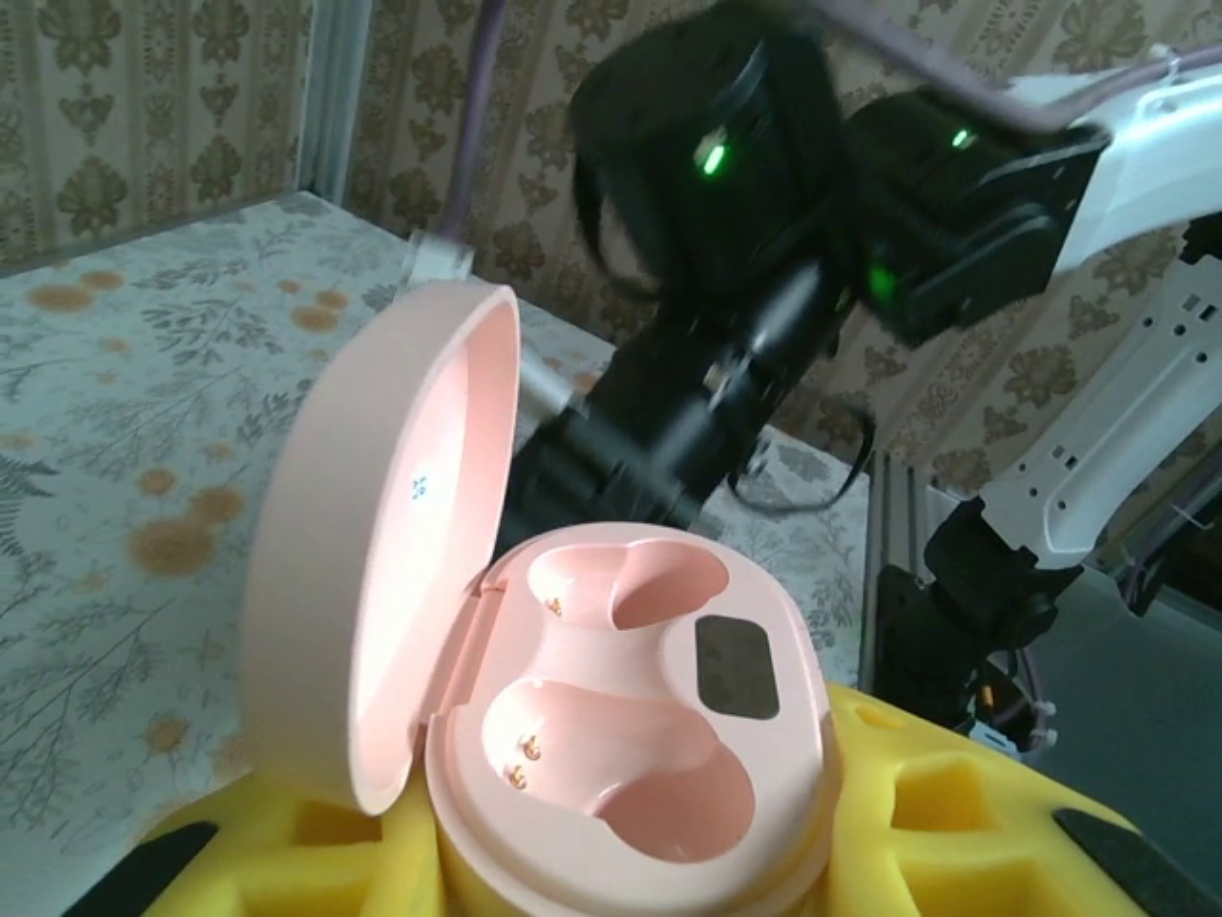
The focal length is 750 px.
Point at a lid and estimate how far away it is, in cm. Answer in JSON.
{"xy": [346, 591], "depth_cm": 5.2}
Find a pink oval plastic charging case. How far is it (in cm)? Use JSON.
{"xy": [608, 696], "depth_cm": 7.4}
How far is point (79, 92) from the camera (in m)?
0.581
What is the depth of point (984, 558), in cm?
49.9
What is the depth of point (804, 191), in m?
0.229
